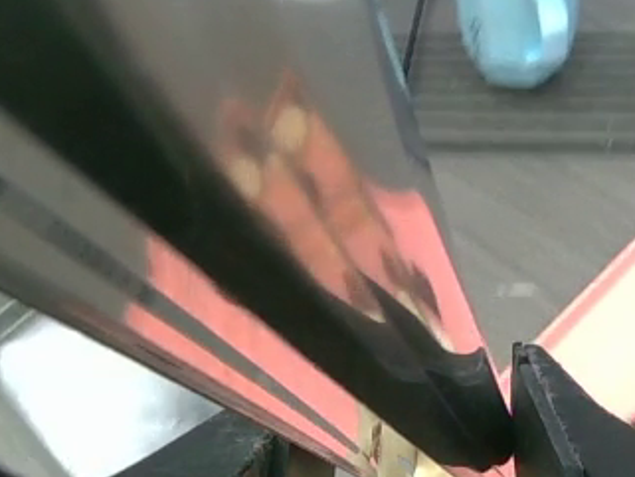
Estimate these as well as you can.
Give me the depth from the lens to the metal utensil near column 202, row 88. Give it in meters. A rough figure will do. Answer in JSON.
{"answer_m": 0.05}

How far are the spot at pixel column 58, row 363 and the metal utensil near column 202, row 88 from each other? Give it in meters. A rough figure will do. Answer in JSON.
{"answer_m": 0.47}

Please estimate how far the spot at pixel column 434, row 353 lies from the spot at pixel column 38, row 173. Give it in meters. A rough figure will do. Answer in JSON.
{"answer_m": 0.06}

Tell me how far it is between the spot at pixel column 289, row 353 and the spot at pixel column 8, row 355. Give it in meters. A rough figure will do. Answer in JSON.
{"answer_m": 0.47}

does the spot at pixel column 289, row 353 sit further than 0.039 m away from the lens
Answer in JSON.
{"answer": true}

